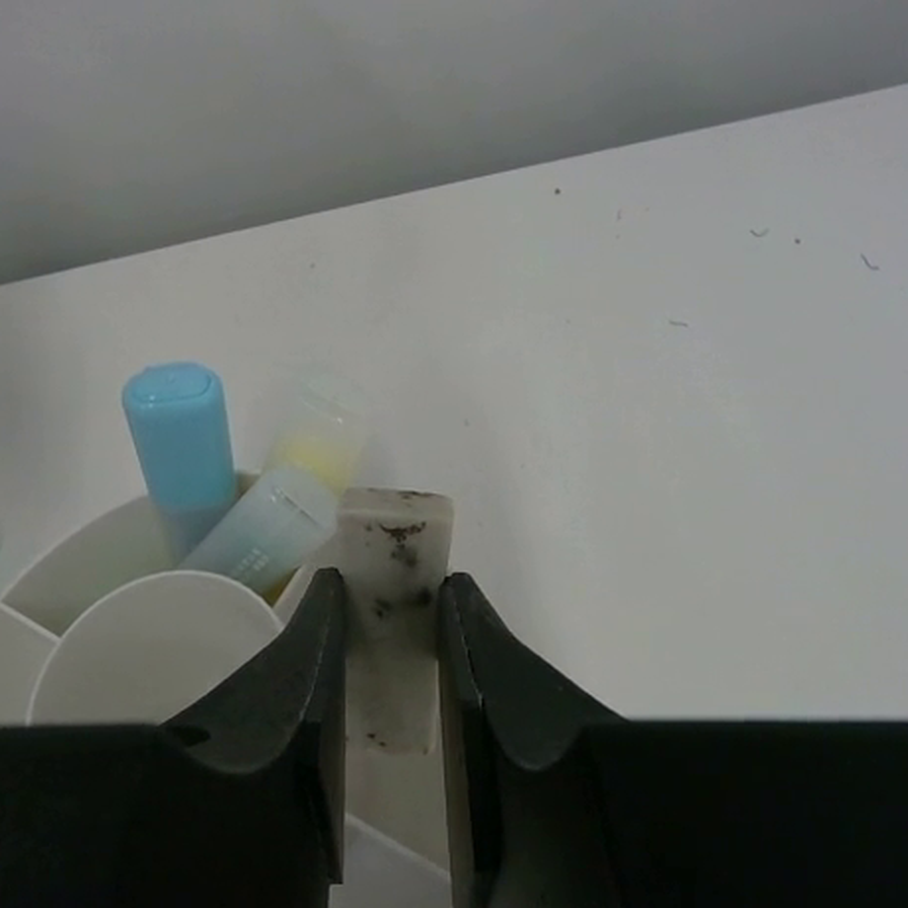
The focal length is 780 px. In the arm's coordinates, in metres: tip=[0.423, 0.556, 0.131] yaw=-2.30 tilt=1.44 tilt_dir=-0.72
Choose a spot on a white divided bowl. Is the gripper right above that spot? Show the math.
White divided bowl: at (389, 903)
Spot straight below the gripper: (396, 596)
Offset right in the image ~ -0.009 m
Offset up in the image ~ -0.047 m
Image right, in the arm's axes = (cos(yaw), sin(yaw)) = (cos(-2.30), sin(-2.30)) = (-0.666, -0.746)
Image up, in the arm's axes = (-sin(yaw), cos(yaw)) = (0.746, -0.666)
Move = offset right * image right + offset up * image up = -0.009 * (-0.666, -0.746) + (-0.047) * (0.746, -0.666) = (-0.029, 0.038) m
Goal = tip + move = (0.423, 0.556) + (-0.029, 0.038) = (0.394, 0.594) m
Distance to move = sqrt((-0.029)**2 + 0.038**2) = 0.048 m
Lined up (within 0.02 m)? 0.048 >= 0.02, so no
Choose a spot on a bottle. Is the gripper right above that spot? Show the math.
Bottle: at (174, 403)
Spot straight below the gripper: (396, 596)
Offset right in the image ~ -0.052 m
Offset up in the image ~ 0.054 m
Image right, in the arm's axes = (cos(yaw), sin(yaw)) = (cos(-2.30), sin(-2.30)) = (-0.666, -0.746)
Image up, in the arm's axes = (-sin(yaw), cos(yaw)) = (0.746, -0.666)
Move = offset right * image right + offset up * image up = -0.052 * (-0.666, -0.746) + 0.054 * (0.746, -0.666) = (0.075, 0.003) m
Goal = tip + move = (0.423, 0.556) + (0.075, 0.003) = (0.498, 0.559) m
Distance to move = sqrt(0.075**2 + 0.003**2) = 0.075 m
Lined up (within 0.02 m)? 0.075 >= 0.02, so no
